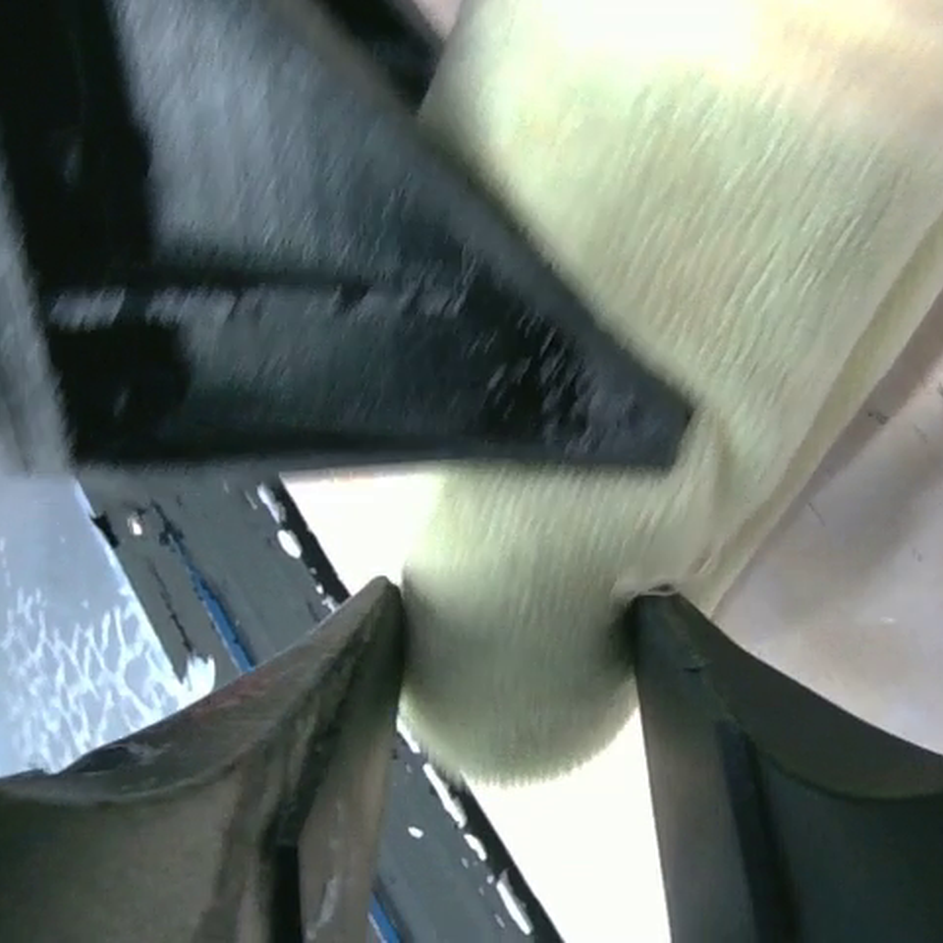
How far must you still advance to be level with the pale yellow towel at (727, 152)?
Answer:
0.4 inches
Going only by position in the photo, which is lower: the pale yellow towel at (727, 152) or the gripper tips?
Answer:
the gripper tips
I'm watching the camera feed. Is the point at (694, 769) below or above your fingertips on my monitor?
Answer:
below
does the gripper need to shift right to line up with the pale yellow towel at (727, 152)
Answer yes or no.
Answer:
yes
